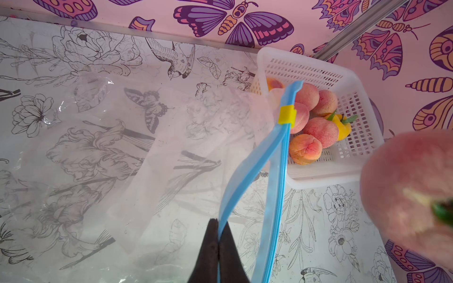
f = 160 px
### Left or right: which direction should I push the zip-top bag seen at <147, 147> to close its gap with the photo's centre line?
right

### If this photo were rotated 180 degrees, which side would the white basket seen at <318, 181> be on, left or right?
left

